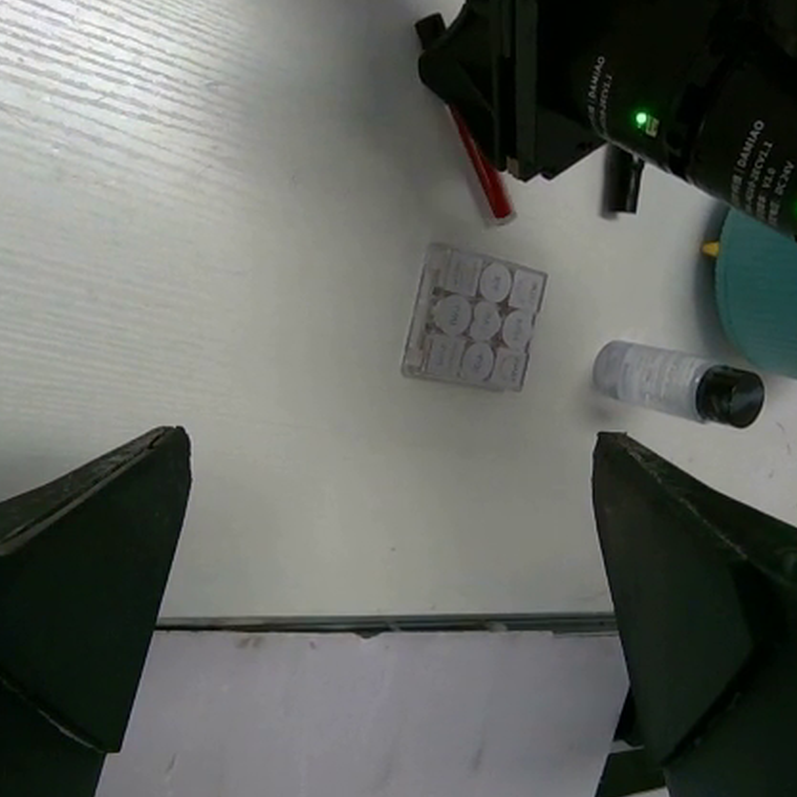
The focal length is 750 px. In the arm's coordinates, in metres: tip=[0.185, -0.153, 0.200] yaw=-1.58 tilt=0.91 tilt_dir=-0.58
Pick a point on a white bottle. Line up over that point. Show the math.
White bottle: at (685, 385)
Going straight down, the gripper lands at: (139, 341)
Gap right in the picture: about 0.253 m
Gap up in the picture: about -0.034 m
Picture right, in the arm's axes = (cos(yaw), sin(yaw)) = (cos(-1.58), sin(-1.58)) = (-0.009, -1.000)
Picture up, in the arm's axes = (-sin(yaw), cos(yaw)) = (1.000, -0.009)
Move = gap right * picture right + gap up * picture up = 0.253 * (-0.009, -1.000) + (-0.034) * (1.000, -0.009) = (-0.036, -0.253) m
Goal = tip + move = (0.185, -0.153) + (-0.036, -0.253) = (0.149, -0.406) m
Length of the move = sqrt((-0.036)^2 + (-0.253)^2) = 0.256 m
Lined up before the move (within 0.02 m)? 0.256 >= 0.02, so no
